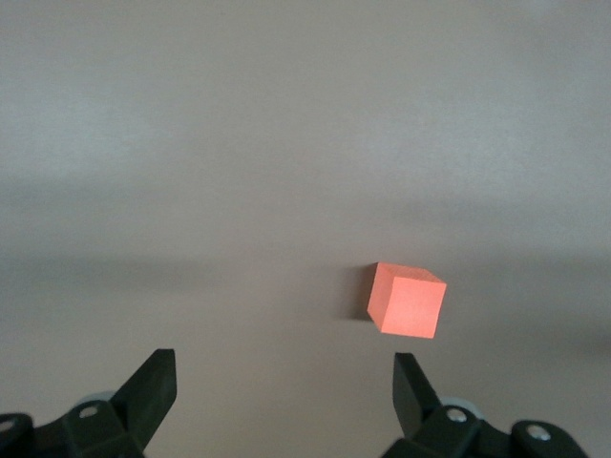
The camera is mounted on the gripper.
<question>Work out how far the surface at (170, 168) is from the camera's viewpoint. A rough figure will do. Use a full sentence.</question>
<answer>Seen from the camera, the surface at (170, 168) lies at a depth of 39 centimeters.</answer>
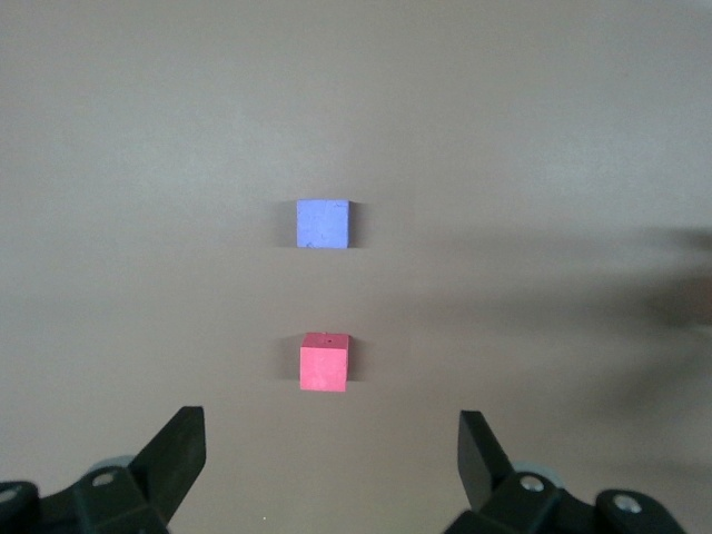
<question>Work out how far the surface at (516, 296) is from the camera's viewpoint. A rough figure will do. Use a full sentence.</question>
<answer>Seen from the camera, the surface at (516, 296) lies at a depth of 60 centimeters.</answer>
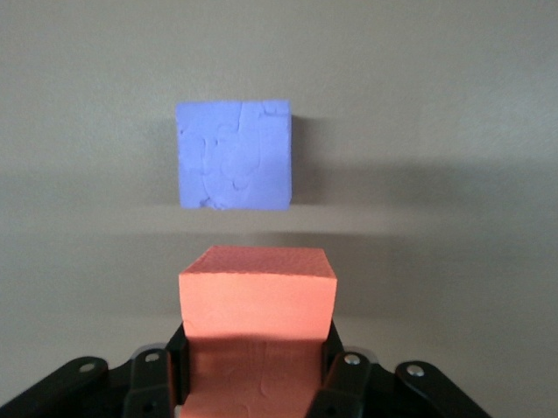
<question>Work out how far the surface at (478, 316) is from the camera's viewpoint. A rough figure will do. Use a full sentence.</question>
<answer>Seen from the camera, the surface at (478, 316) lies at a depth of 25 centimeters.</answer>
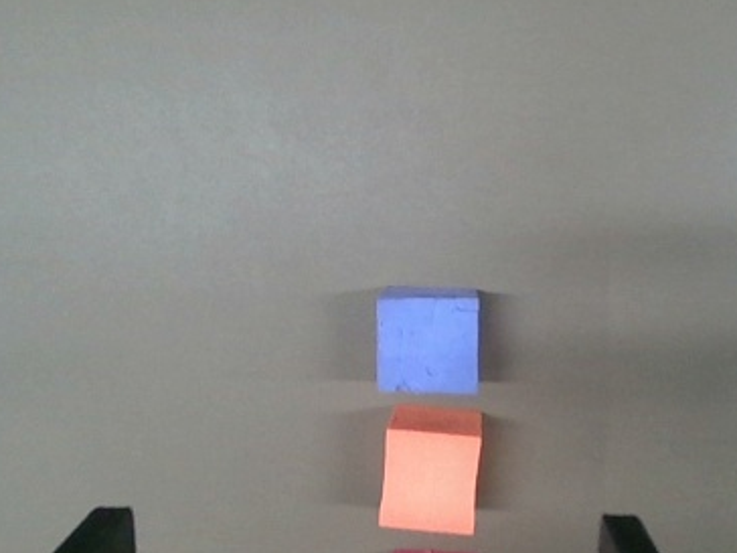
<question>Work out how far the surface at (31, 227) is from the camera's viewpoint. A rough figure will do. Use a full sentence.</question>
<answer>Seen from the camera, the surface at (31, 227) lies at a depth of 56 centimeters.</answer>
